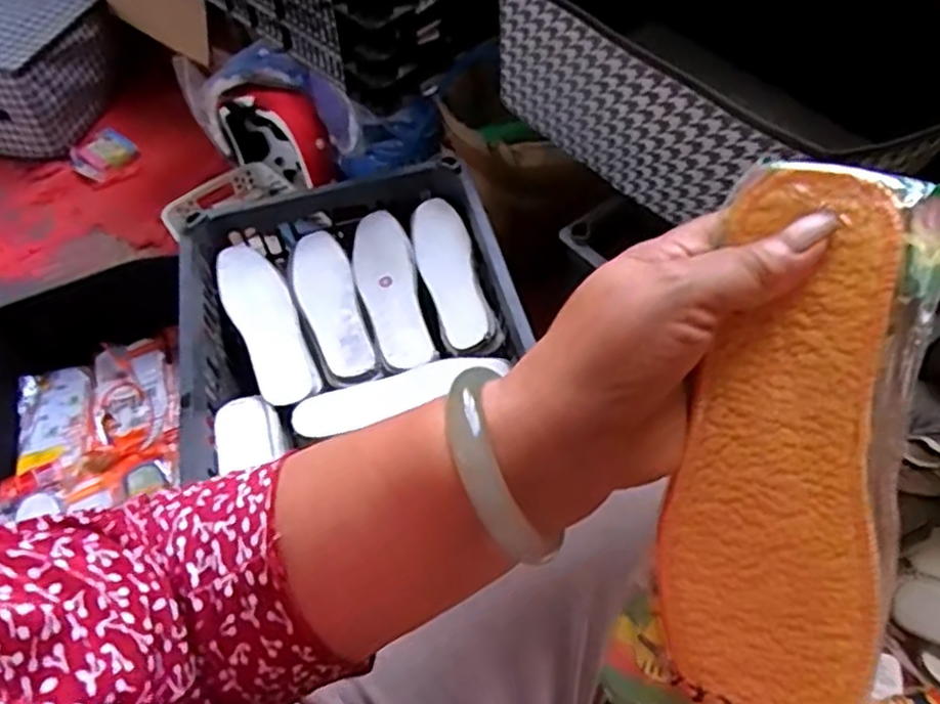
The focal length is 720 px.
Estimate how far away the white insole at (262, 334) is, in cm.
82.8
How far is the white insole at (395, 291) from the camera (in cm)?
84.3
